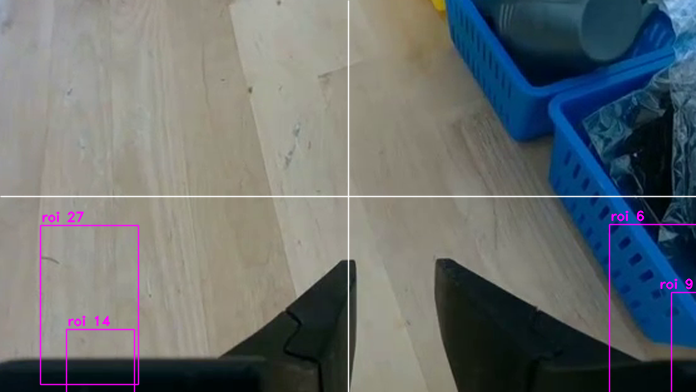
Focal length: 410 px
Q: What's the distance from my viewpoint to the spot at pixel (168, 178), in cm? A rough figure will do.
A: about 25 cm
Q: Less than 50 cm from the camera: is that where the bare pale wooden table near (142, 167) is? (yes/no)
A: yes
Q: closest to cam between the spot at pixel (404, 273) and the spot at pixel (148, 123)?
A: the spot at pixel (404, 273)
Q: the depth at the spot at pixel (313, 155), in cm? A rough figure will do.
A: about 24 cm
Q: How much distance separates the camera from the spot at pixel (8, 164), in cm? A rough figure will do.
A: about 27 cm
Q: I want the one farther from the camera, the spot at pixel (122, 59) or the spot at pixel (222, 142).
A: the spot at pixel (122, 59)
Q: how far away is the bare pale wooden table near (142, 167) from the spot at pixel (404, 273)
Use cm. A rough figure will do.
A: about 17 cm
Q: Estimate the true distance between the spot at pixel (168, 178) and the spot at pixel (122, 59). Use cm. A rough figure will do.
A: about 12 cm
